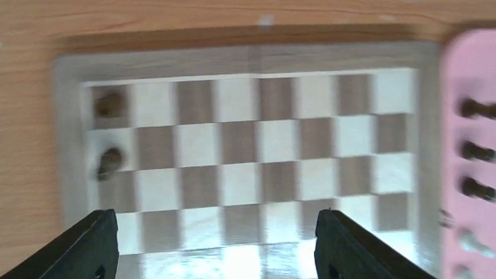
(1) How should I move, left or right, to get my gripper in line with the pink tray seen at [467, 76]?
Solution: Looks like right.
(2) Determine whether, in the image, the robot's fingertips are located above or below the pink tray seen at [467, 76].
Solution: In the image, the robot's fingertips are below the pink tray seen at [467, 76].
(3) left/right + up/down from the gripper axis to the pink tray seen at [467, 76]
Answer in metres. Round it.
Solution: Move the gripper 0.21 metres right and 0.02 metres down.
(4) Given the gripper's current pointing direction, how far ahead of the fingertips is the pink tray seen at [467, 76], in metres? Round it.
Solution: Roughly 0.20 metres ahead of the tips.
